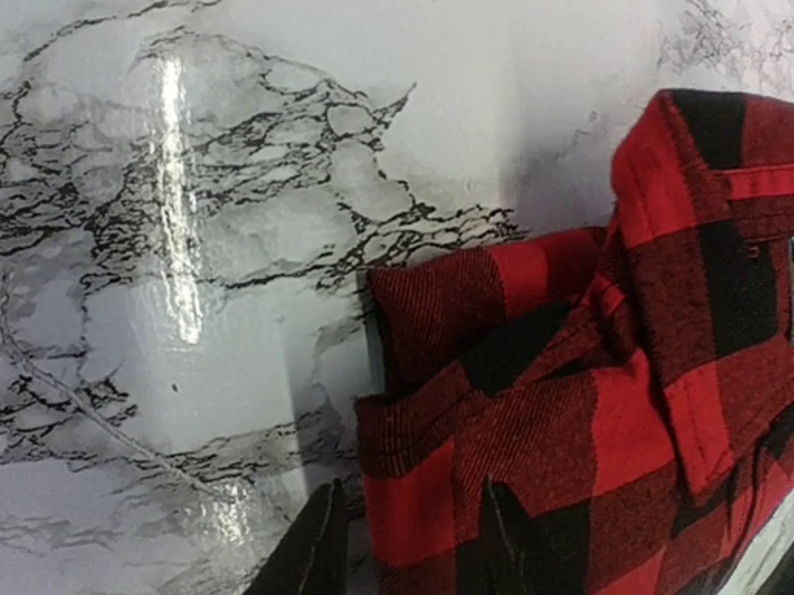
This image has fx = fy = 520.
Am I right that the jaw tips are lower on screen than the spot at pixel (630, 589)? No
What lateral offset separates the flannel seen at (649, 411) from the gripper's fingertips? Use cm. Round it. Right 6 centimeters
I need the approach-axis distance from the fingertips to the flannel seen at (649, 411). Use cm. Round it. 3 centimeters
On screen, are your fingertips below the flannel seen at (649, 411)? Yes
